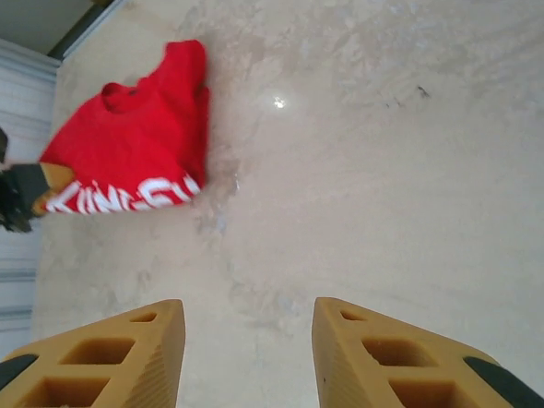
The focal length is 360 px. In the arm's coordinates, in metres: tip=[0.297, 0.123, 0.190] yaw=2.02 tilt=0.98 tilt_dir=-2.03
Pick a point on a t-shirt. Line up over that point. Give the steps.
T-shirt: at (129, 145)
Spot straight below the gripper: (447, 292)
Offset right in the image ≈ -0.289 m
Offset up in the image ≈ 0.151 m
Image right, in the arm's axes = (cos(yaw), sin(yaw)) = (cos(2.02), sin(2.02)) = (-0.434, 0.901)
Image up, in the arm's axes = (-sin(yaw), cos(yaw)) = (-0.901, -0.434)
Move = offset right × image right + offset up × image up = -0.289 × (-0.434, 0.901) + 0.151 × (-0.901, -0.434) = (-0.011, -0.326) m
New position = tip + move = (0.297, 0.123) + (-0.011, -0.326) = (0.286, -0.203) m
Distance to move = √((-0.011)² + (-0.326)²) = 0.326 m
Already lined up (within 0.02 m)? 0.326 ≥ 0.02, so no
